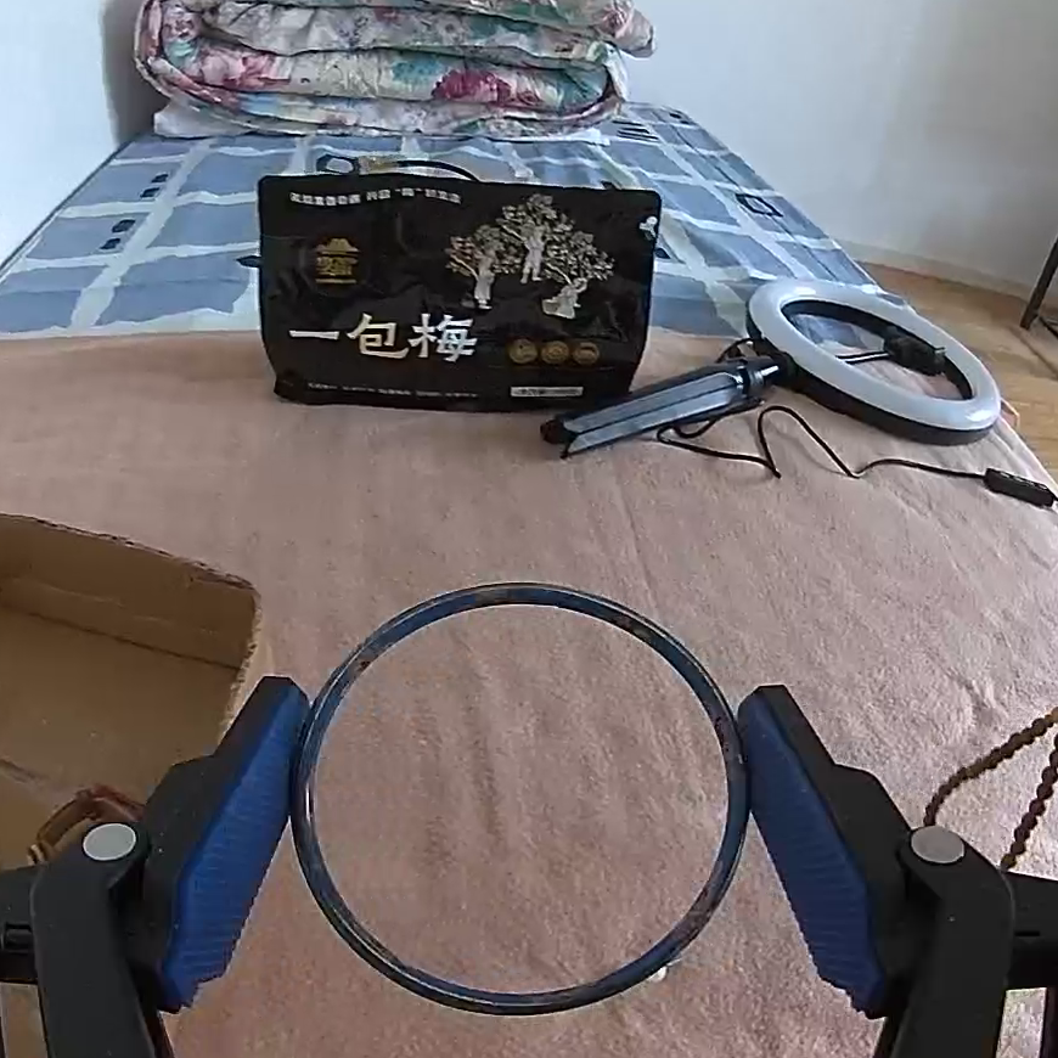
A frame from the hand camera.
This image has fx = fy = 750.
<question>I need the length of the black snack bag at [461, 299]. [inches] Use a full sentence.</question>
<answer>The estimated length of the black snack bag at [461, 299] is 9.4 in.</answer>
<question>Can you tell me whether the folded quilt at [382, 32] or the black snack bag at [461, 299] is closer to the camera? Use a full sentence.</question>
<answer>Of the folded quilt at [382, 32] and the black snack bag at [461, 299], nearest the camera position is the black snack bag.</answer>
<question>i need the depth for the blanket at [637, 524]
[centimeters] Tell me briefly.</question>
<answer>The blanket at [637, 524] is at a depth of 43.1 cm.</answer>
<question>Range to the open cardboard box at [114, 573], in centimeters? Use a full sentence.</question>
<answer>In camera coordinates, the open cardboard box at [114, 573] has a depth of 29.0 cm.</answer>
